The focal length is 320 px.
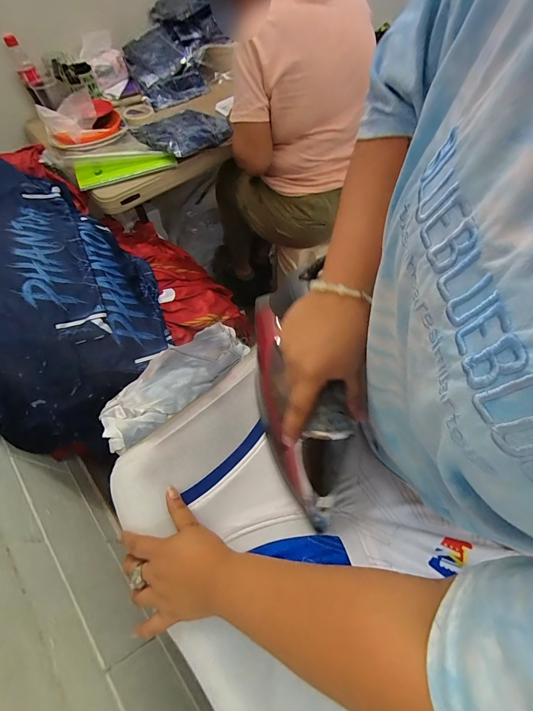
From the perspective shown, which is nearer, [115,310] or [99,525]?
[115,310]

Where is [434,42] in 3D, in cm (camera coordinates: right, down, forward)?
(11.6, -21.5, 22.0)

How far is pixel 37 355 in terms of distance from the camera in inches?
22.94

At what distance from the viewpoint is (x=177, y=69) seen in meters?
1.026

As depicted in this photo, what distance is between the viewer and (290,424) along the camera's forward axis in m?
0.321

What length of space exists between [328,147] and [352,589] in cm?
86.0

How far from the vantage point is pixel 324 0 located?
635mm

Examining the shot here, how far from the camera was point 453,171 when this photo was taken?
0.519 feet

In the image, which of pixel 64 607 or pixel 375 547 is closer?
pixel 375 547

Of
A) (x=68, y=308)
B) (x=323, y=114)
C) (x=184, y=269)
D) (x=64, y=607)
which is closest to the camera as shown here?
(x=64, y=607)

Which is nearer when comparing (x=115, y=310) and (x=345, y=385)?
(x=345, y=385)

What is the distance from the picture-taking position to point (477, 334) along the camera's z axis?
142 mm

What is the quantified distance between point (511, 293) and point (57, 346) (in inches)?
26.41

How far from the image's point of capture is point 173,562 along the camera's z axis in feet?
1.132

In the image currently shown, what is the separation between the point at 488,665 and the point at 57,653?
500 millimetres

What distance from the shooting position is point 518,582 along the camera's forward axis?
159mm

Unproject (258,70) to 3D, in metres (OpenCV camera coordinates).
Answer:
(-0.015, -0.545, 0.615)

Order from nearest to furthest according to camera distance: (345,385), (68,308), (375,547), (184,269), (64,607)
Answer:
(345,385) → (375,547) → (64,607) → (68,308) → (184,269)

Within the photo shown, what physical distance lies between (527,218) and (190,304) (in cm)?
75.4

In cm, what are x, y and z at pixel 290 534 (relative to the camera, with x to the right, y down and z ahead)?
(2.8, 21.0, 37.7)

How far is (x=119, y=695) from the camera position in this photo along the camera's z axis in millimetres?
448

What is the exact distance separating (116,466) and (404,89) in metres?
0.524

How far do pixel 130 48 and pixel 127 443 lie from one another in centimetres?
129.7
